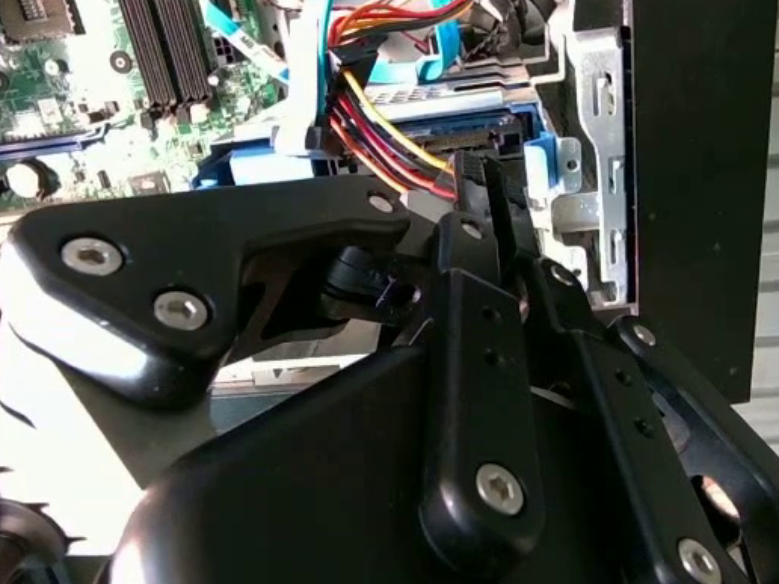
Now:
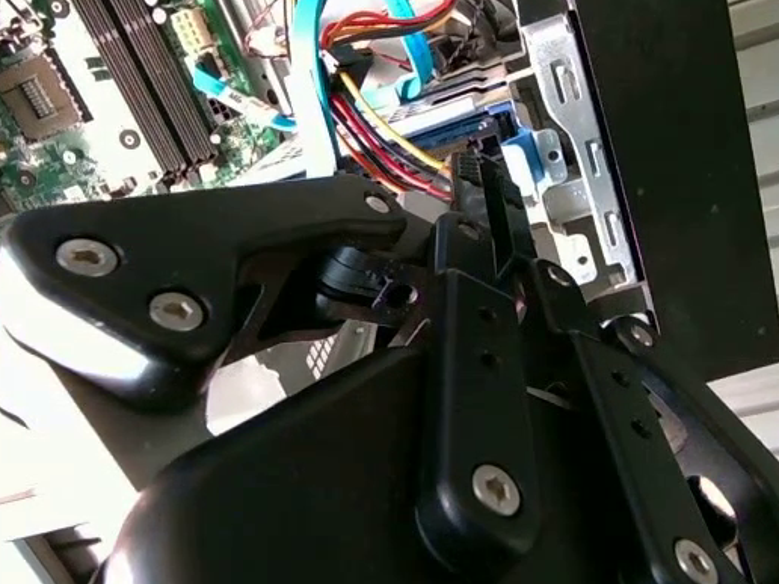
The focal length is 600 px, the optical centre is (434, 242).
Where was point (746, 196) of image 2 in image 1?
[749, 240]
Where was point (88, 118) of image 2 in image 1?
[80, 31]
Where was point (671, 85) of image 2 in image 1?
[704, 118]
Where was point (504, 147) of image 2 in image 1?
[527, 146]
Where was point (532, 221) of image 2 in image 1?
[536, 224]
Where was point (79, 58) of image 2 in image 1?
out of view
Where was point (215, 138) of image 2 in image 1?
[213, 79]
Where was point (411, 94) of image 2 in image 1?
[430, 76]
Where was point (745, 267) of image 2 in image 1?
[732, 307]
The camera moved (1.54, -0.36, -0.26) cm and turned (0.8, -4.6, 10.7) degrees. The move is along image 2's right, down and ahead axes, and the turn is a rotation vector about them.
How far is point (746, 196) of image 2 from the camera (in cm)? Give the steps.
Same point in image 1: (749, 240)
Lens distortion: small
Corrected for the turn = (749, 240) rotated by (-0.8, 4.6, -10.7) degrees = (807, 183)
Disparity in x = 807 − 746 = 61 px
Pixels from centre = 807 − 434 = 373 px
Depth = (focal length × move right − pixels from centre × move ahead) ÷ disparity = (600 × 1.54 − 373 × (-0.26)) ÷ 61 = (924 − (-96.98)) ÷ 61 = 1020.98 ÷ 61 = 16.7 cm
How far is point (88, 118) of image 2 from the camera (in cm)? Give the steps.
Same point in image 1: (80, 31)
Lens distortion: small
Corrected for the turn = (80, 31) rotated by (-0.8, 4.6, -10.7) degrees = (113, 111)
Disparity in x = 113 − 88 = 25 px
Pixels from centre = 113 − 434 = -321 px
Depth = (focal length × move right − pixels from centre × move ahead) ÷ disparity = (600 × 1.54 − (-321) × (-0.26)) ÷ 25 = (924 − 83.46) ÷ 25 = 840.54 ÷ 25 = 33.6 cm
